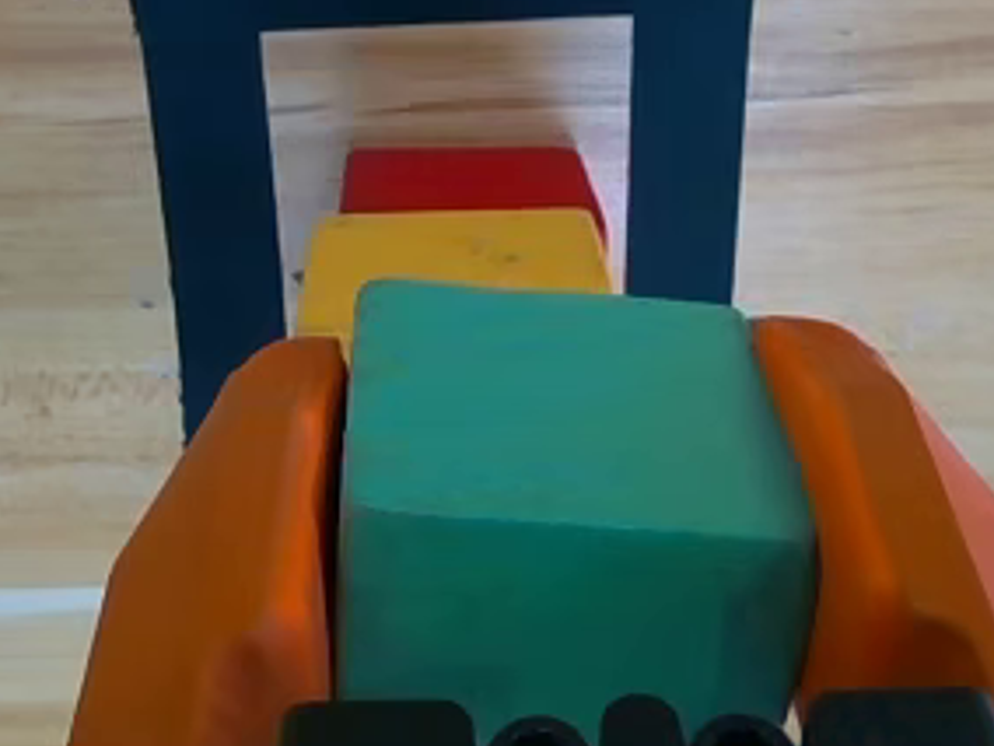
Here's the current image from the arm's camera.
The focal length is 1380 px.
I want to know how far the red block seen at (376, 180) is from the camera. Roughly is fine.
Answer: Maybe 0.23 m.
